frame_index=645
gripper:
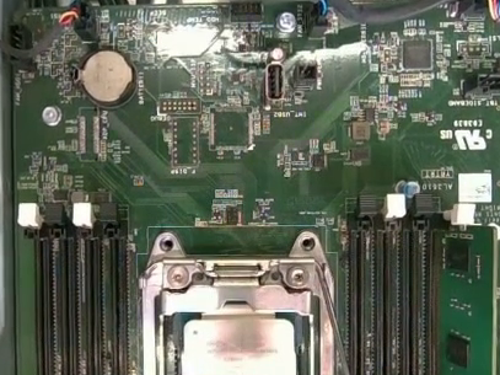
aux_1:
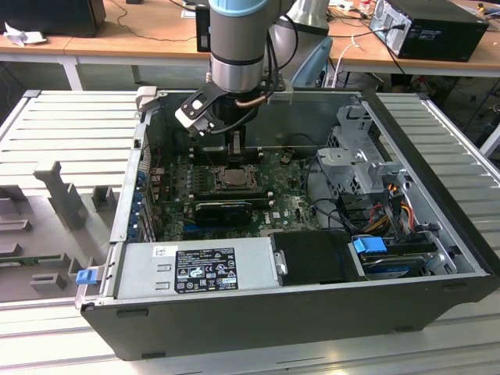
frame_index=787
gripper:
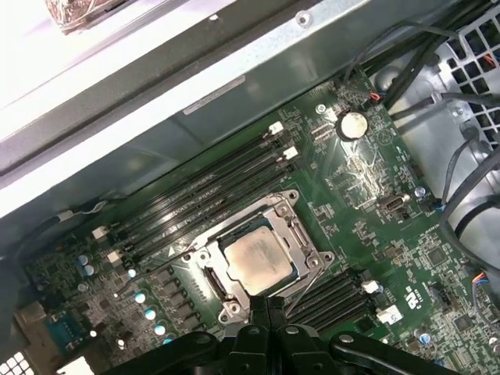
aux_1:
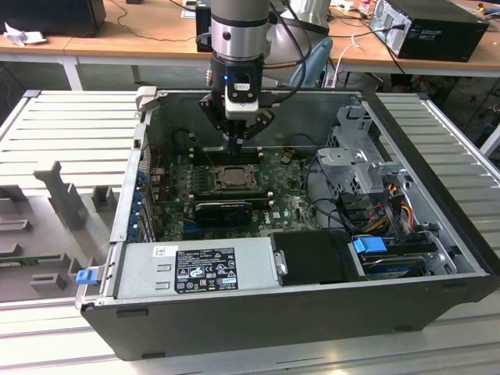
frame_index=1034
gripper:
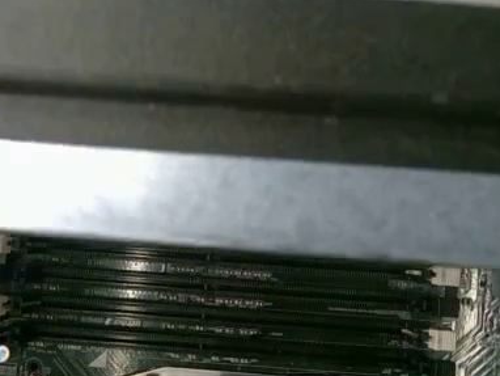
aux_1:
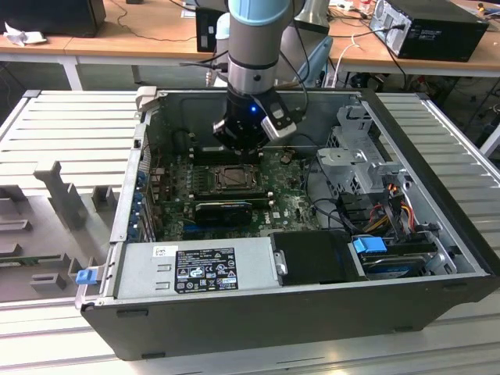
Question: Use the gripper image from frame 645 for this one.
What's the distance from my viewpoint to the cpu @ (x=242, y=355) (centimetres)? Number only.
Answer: 18

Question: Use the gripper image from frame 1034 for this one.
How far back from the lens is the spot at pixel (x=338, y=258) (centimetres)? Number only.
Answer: 4

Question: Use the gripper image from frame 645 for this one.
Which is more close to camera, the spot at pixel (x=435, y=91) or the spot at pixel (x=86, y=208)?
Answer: spot at pixel (x=86, y=208)

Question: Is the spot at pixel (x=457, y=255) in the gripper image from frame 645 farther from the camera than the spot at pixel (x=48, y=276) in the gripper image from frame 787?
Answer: Nope

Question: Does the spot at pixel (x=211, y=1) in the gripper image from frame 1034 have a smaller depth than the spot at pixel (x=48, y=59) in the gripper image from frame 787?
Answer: Yep

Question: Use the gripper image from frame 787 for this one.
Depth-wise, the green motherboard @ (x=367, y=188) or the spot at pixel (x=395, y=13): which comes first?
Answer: spot at pixel (x=395, y=13)

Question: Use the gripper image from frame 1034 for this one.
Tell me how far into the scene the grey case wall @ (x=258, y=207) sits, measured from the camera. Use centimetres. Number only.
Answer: 4

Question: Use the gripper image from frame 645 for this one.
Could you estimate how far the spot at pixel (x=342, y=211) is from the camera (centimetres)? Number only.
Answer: 20

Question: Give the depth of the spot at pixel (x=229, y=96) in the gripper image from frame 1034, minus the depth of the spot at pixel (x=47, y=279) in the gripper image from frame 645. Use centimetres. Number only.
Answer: -15

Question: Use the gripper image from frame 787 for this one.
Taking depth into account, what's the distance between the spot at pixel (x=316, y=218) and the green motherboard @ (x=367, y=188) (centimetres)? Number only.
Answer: 5

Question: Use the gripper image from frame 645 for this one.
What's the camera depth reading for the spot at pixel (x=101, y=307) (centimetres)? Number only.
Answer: 19

